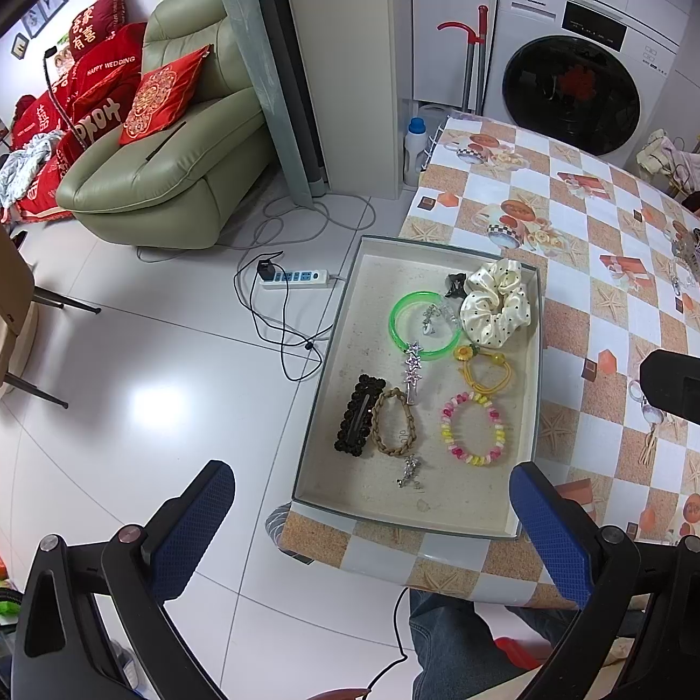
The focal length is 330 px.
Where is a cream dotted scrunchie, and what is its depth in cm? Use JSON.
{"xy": [496, 310], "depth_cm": 34.6}
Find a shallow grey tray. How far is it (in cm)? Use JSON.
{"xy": [324, 377], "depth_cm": 31.5}
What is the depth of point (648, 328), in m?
0.336
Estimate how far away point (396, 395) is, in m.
0.322
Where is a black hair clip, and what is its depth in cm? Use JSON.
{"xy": [359, 414], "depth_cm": 31.6}
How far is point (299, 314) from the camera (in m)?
0.999
